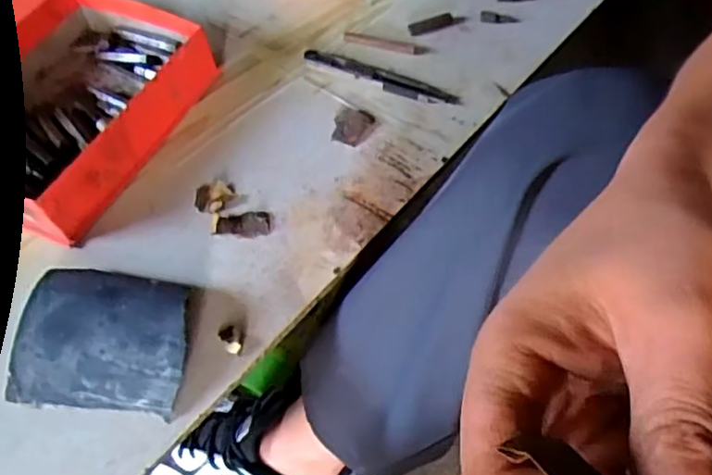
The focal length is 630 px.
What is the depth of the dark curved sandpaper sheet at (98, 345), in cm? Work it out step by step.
Edge pixels: (14, 333), (187, 351)
Actual size ~ 11.8 cm
Apparent size = sqrt((187 - 14)**2 + (351 - 333)**2) = 174 px
Distance from the camera = focal length * actual size / apparent size = 630 * 11.8 / 174 = 42.7 cm
